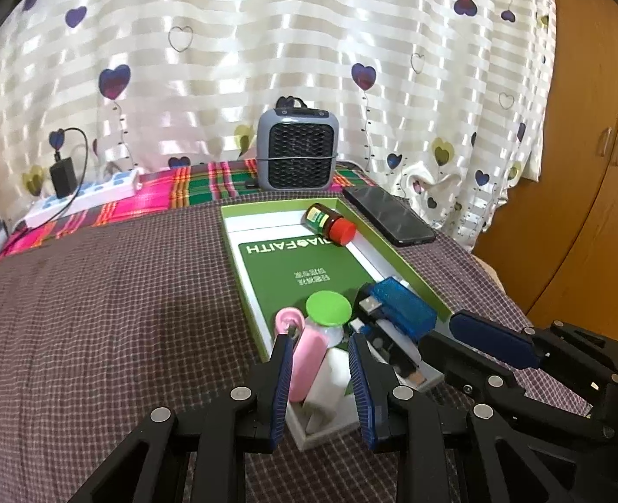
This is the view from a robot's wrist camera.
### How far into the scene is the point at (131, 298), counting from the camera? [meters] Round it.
0.21

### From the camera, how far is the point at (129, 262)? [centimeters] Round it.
24

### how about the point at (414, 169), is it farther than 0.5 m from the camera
Yes

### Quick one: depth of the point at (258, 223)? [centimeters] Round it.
30

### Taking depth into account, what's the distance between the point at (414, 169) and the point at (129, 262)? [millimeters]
667

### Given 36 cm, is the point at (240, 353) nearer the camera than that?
Yes

